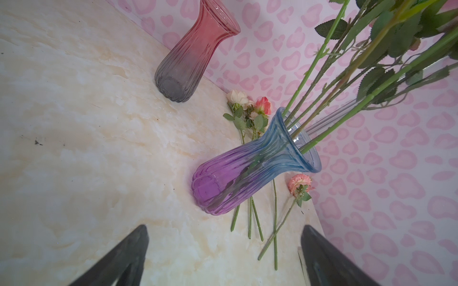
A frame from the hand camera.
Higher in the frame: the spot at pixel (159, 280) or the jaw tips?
The jaw tips are higher in the frame.

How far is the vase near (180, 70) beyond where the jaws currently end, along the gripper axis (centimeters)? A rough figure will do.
Around 34 cm forward.

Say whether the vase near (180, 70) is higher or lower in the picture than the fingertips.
In the picture, the vase near (180, 70) appears higher than the fingertips.

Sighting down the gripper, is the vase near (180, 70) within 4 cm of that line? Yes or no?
No

